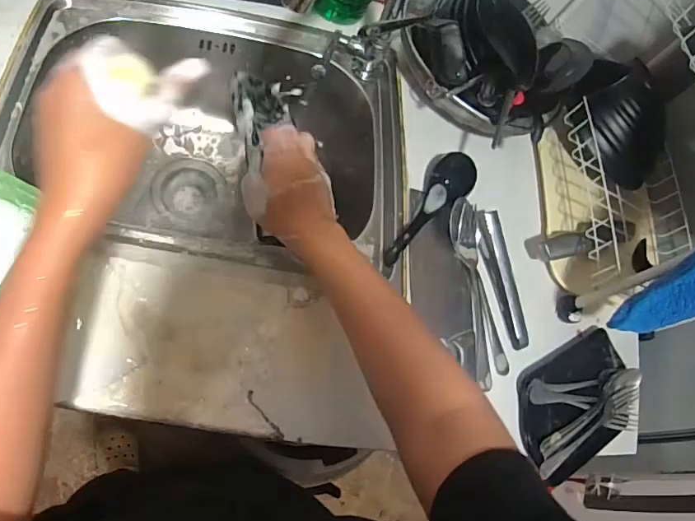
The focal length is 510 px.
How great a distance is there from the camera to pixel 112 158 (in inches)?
10.03

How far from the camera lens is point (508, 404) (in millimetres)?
548

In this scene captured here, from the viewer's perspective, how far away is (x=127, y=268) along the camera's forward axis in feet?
1.413

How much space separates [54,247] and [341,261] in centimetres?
24.1

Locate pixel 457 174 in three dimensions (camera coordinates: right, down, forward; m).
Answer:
(0.128, -0.096, 0.566)

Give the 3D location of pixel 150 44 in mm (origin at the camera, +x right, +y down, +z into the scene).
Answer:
(-309, -370, 755)

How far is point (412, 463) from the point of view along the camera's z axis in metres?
0.351

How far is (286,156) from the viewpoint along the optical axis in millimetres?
478

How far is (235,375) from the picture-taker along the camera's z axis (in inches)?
17.33

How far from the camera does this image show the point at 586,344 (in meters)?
0.606

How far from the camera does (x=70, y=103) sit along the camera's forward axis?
25.0 cm

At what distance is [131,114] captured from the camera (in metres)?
0.267

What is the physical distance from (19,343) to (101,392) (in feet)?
0.552

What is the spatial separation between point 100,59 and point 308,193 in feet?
0.787

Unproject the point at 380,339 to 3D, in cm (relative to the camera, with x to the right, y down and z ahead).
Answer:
(2.7, 6.0, 39.3)
